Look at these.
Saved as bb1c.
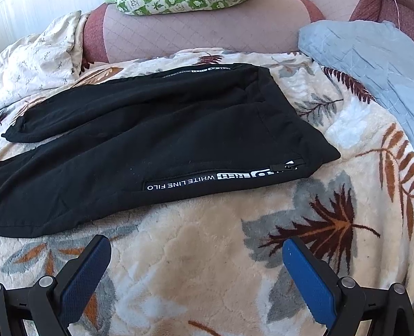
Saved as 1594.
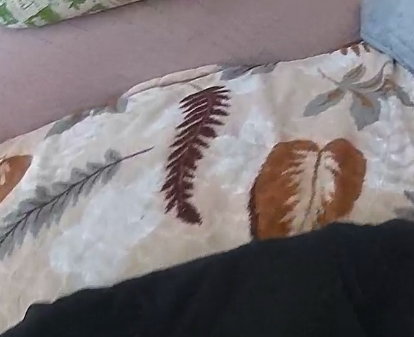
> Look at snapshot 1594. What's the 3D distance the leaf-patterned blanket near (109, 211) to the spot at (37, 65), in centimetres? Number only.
26.2
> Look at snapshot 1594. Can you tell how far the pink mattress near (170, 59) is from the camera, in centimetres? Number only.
50.3
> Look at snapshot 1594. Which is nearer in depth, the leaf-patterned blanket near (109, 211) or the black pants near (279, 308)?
black pants
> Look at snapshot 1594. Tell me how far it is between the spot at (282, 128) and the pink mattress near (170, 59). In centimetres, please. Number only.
20.8
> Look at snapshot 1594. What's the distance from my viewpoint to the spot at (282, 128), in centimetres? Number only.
38.2
